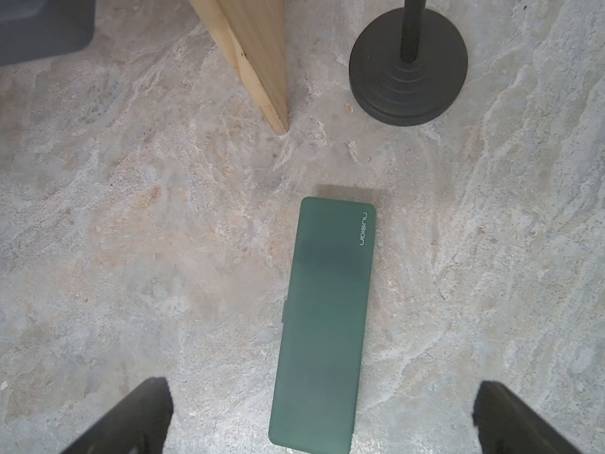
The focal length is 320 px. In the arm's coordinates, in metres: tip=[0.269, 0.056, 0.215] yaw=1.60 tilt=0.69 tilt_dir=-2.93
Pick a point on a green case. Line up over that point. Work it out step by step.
Green case: pixel (322, 328)
Spot straight below the gripper: (355, 323)
Gap right in the picture ≈ -0.028 m
Gap up in the picture ≈ -0.005 m
Picture right, in the arm's axes = (cos(yaw), sin(yaw)) = (cos(1.60), sin(1.60)) = (-0.029, 1.000)
Picture up, in the arm's axes = (-sin(yaw), cos(yaw)) = (-1.000, -0.029)
Move = gap right · picture right + gap up · picture up = -0.028 · (-0.029, 1.000) + (-0.005) · (-1.000, -0.029) = (0.006, -0.028) m
Goal = tip + move = (0.269, 0.056) + (0.006, -0.028) = (0.275, 0.028) m
Length of the move = √(0.006² + (-0.028)²) = 0.029 m
Lined up before the move (within 0.02 m)? 0.029 ≥ 0.02, so no
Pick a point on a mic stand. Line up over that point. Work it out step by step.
Mic stand: pixel (410, 70)
Spot straight below the gripper: (355, 323)
Gap right in the picture ≈ 0.056 m
Gap up in the picture ≈ 0.215 m
Picture right, in the arm's axes = (cos(yaw), sin(yaw)) = (cos(1.60), sin(1.60)) = (-0.029, 1.000)
Picture up, in the arm's axes = (-sin(yaw), cos(yaw)) = (-1.000, -0.029)
Move = gap right · picture right + gap up · picture up = 0.056 · (-0.029, 1.000) + 0.215 · (-1.000, -0.029) = (-0.217, 0.050) m
Goal = tip + move = (0.269, 0.056) + (-0.217, 0.050) = (0.052, 0.106) m
Length of the move = √((-0.217)² + 0.050²) = 0.223 m
Lined up before the move (within 0.02 m)? 0.223 ≥ 0.02, so no
